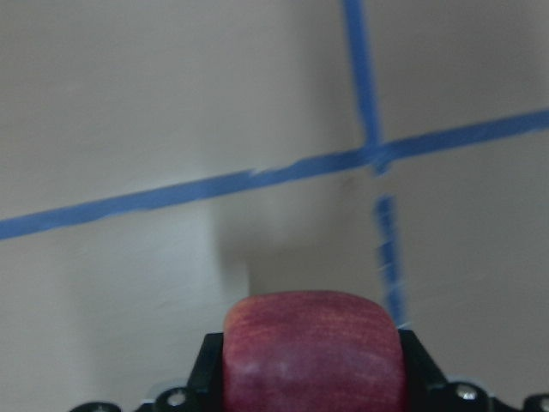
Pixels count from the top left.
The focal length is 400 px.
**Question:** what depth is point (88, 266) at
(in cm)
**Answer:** roughly 22.2 cm

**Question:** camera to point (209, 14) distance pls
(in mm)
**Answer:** roughly 219 mm

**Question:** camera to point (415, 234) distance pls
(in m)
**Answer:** roughly 0.233 m

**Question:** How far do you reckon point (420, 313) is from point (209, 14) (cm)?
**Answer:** roughly 21.0 cm

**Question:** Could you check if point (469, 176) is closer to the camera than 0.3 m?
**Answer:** yes

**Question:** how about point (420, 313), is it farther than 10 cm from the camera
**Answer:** yes

